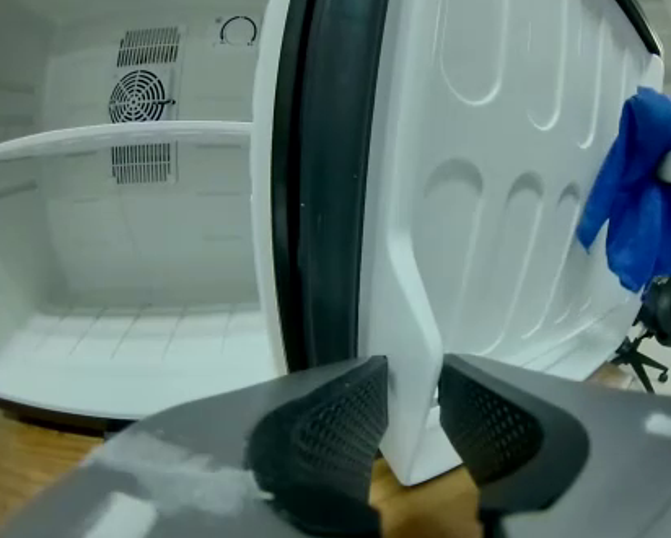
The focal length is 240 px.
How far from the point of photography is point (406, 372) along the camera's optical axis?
0.360ft

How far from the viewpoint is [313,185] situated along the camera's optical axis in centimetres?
9.3

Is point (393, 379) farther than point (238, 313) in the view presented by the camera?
No

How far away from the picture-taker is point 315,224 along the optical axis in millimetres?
101

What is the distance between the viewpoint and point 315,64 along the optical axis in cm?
7.3

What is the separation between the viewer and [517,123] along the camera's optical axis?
0.10 m

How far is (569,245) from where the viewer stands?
0.496ft

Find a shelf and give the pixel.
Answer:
(88,142)

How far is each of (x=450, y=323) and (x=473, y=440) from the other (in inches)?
3.23

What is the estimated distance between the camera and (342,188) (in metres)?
0.10

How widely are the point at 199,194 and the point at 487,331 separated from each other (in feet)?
1.22

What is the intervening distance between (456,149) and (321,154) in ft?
0.22

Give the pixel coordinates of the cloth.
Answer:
(635,199)

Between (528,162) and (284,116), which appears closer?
(284,116)

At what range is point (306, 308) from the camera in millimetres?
120

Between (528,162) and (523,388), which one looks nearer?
(523,388)

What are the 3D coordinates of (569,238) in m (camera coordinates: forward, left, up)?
(0.148, -0.197, 0.020)

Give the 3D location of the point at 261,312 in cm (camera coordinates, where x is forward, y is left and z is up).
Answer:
(32.5, 9.5, -5.5)

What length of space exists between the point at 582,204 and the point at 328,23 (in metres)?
0.23
